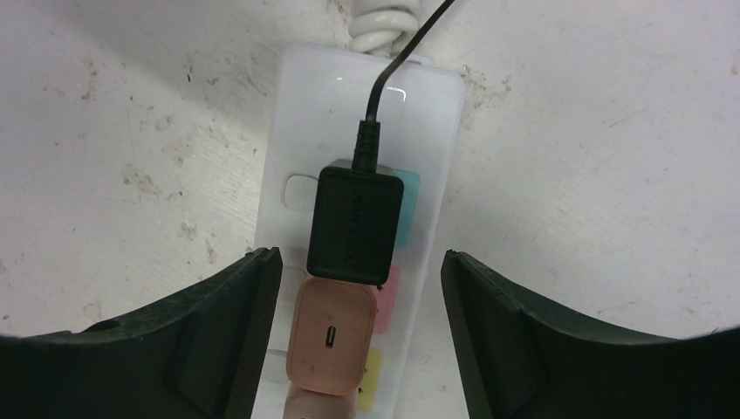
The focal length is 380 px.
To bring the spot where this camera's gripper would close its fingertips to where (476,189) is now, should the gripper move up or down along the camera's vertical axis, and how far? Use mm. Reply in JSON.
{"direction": "up", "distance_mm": 28}

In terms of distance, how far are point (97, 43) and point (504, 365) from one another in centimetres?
22.0

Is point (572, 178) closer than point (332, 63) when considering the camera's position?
No

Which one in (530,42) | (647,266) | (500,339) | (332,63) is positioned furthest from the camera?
(647,266)

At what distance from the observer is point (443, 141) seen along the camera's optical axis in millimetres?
170

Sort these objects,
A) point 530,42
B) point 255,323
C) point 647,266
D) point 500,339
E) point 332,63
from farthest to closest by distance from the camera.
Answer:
1. point 647,266
2. point 530,42
3. point 332,63
4. point 255,323
5. point 500,339

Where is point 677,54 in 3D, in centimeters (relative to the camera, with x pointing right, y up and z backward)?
(15.0, 7.4, -18.0)

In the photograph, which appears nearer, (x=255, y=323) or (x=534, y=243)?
(x=255, y=323)

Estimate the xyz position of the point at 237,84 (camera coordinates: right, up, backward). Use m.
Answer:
(-0.063, 0.061, -0.184)

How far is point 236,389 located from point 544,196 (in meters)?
0.166

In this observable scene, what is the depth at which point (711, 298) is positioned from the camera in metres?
0.204

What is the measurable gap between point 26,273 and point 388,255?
0.209 m

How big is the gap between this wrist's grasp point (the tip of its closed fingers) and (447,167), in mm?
60

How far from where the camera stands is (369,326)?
0.133 meters

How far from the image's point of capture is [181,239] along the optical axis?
0.651ft

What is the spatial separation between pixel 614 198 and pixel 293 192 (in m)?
0.162

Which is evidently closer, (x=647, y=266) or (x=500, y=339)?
(x=500, y=339)

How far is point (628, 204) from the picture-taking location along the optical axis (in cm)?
19.4

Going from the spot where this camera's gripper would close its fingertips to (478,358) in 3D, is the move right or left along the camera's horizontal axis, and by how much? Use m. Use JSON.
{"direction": "right", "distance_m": 0.033}

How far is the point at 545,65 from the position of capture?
0.182 metres

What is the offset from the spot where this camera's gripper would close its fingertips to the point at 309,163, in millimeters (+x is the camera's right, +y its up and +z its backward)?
(-21, 37, -11)

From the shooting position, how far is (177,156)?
19.0 centimetres

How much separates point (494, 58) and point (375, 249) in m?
0.120

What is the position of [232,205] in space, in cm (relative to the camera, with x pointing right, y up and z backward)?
(-6.9, 0.2, -19.5)

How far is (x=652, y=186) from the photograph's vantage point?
0.192 m

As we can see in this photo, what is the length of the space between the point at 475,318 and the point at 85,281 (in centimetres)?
20.7

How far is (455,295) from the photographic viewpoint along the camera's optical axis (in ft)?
0.420
